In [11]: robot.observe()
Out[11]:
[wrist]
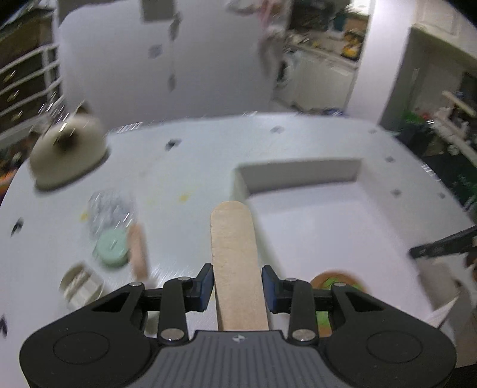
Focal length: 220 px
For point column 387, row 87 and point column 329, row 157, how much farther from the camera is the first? 81.6 cm
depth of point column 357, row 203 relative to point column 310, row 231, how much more 5.7 cm
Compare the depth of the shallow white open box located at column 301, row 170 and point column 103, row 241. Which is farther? the shallow white open box located at column 301, row 170
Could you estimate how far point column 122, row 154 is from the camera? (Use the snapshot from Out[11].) 38.6 cm
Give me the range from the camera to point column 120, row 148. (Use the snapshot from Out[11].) 40.0 cm
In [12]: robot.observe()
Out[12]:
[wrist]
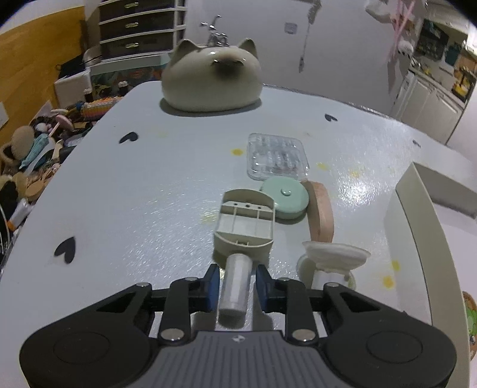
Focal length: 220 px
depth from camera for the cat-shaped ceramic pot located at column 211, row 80 27.9 cm
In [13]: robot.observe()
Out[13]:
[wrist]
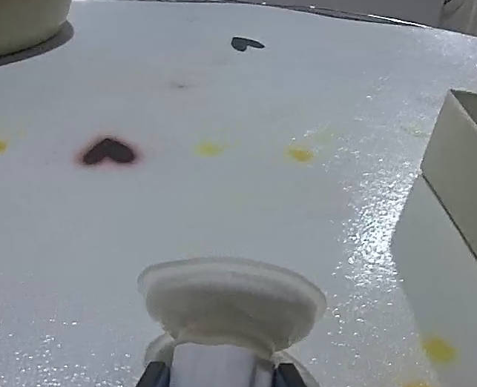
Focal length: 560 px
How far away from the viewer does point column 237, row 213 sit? 24.5 cm
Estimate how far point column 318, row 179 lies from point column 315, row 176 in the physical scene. 0.2 cm
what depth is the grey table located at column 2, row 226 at 21.4 cm
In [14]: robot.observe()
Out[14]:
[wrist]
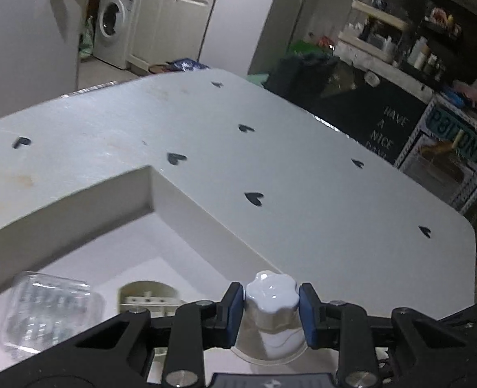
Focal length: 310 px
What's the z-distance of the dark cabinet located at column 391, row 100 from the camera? 136.3 cm
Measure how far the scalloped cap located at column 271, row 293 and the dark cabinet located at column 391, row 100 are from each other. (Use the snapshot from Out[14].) 154.0 cm
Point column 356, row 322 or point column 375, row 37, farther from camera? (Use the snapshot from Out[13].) point column 375, row 37
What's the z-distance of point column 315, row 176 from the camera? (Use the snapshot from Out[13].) 28.1 cm
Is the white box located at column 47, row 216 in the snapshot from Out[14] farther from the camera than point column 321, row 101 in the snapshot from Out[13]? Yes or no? no
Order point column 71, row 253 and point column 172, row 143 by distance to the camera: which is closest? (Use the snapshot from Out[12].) point column 71, row 253
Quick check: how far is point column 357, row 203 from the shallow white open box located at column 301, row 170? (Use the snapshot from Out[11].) 12.4 cm
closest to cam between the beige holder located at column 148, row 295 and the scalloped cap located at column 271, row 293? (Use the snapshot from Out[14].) the scalloped cap
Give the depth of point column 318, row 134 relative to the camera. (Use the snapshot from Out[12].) 31.8 cm
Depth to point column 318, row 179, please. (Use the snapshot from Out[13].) 27.9 cm
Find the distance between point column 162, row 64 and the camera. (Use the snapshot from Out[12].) 62.2 cm
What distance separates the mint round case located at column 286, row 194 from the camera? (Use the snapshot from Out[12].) 21.4 cm
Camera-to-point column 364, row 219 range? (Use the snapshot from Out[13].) 25.7 cm
